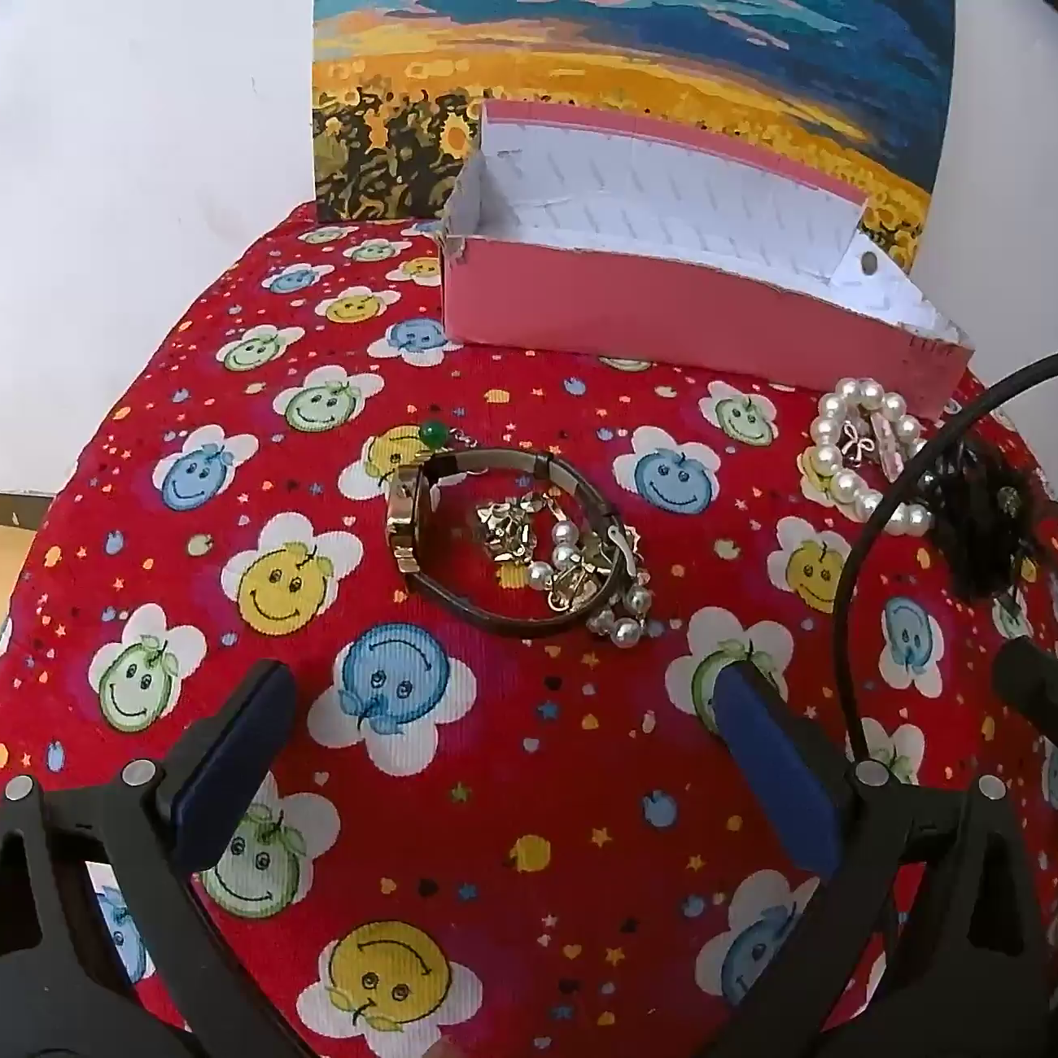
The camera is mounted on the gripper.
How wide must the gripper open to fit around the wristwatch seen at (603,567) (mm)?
66 millimeters
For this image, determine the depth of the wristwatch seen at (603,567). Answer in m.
0.137 meters
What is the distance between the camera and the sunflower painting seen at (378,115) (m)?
0.255 meters
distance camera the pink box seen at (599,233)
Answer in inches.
11.9 inches
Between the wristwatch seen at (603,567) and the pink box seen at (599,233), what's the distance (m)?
0.272 meters
